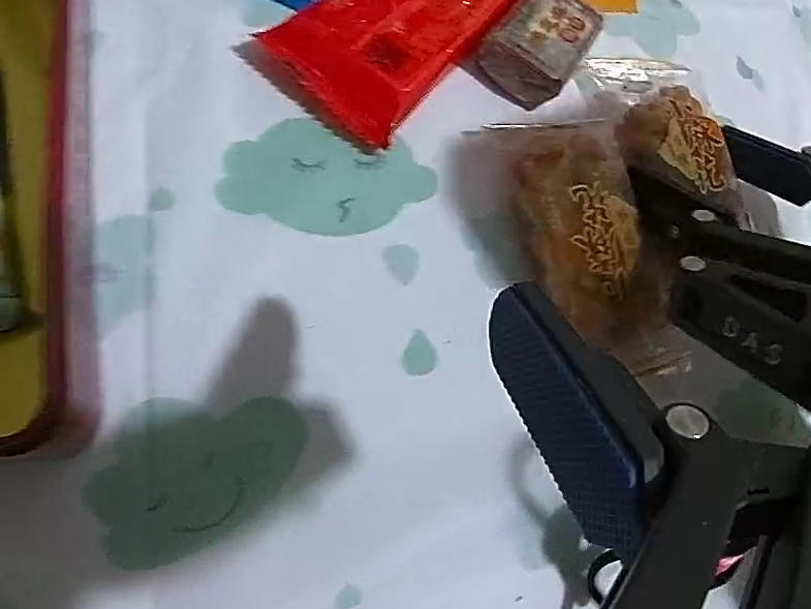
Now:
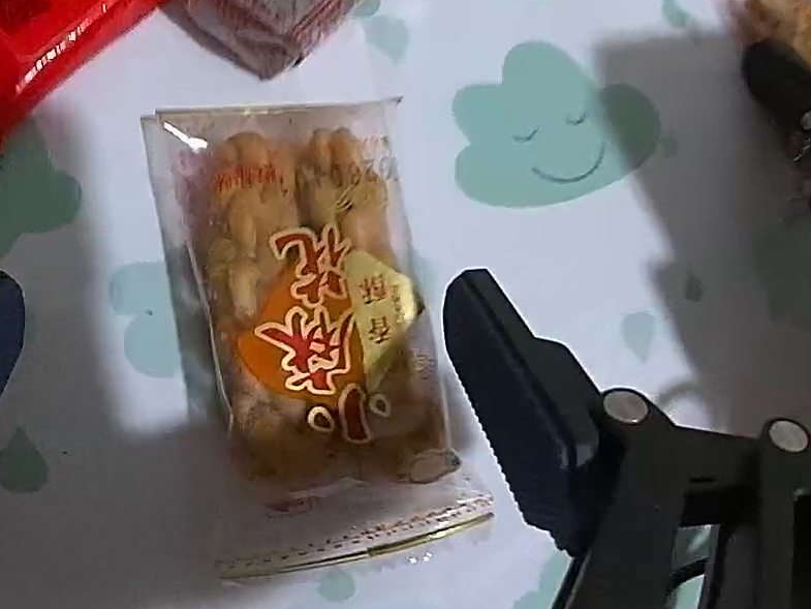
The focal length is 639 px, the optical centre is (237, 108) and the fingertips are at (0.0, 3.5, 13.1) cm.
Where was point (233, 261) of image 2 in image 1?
[551, 204]
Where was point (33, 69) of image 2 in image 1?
[406, 99]
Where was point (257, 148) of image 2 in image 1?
[552, 144]
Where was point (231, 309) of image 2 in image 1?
[553, 230]
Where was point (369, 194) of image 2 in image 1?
[611, 167]
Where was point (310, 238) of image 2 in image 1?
[588, 189]
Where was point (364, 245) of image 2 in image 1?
[613, 193]
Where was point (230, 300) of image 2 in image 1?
[552, 224]
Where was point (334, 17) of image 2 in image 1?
[572, 70]
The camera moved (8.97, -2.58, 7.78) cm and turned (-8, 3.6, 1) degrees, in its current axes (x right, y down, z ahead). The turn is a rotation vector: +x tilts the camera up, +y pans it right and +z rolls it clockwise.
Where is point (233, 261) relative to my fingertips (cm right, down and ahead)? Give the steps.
Match in image 1: (551, 204)
Lens distortion: too large to triangulate
Depth ≈ 11.7 cm
Right of the camera = (x - centre x) * depth / focal length = (233 - 237) * 11.7 / 639 = -0.1 cm
Down from the camera = (y - centre y) * depth / focal length = (261 - 108) * 11.7 / 639 = 2.8 cm
Offset = (right, down, depth) - fingertips = (-0.1, 2.8, 11.7) - (0.0, 3.5, 13.1) = (-0.1, -0.7, -1.4) cm
Between the fingers? yes
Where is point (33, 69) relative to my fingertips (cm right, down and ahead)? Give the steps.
Match in image 1: (406, 99)
Lens distortion: small
Without the rotation = (406, 99) rotated by (8, -3.6, -1) degrees = (364, 7)
Disparity in x = 364 - 33 = 331 px
Pixels from centre = 364 - 237 = 127 px
Depth = (focal length * move right - pixels from centre * move ahead) / disparity = (639 * 8.97 - 127 * 7.78) / 331 = (5731.83 - 988.06) / 331 = 4743.77 / 331 = 14.3 cm
Right of the camera = (x - centre x) * depth / focal length = (33 - 237) * 14.3 / 639 = -4.6 cm
Down from the camera = (y - centre y) * depth / focal length = (69 - 108) * 14.3 / 639 = -0.9 cm
Offset = (right, down, depth) - fingertips = (-4.6, -0.9, 14.3) - (0.0, 3.5, 13.1) = (-4.6, -4.4, 1.2) cm
Between the fingers? no
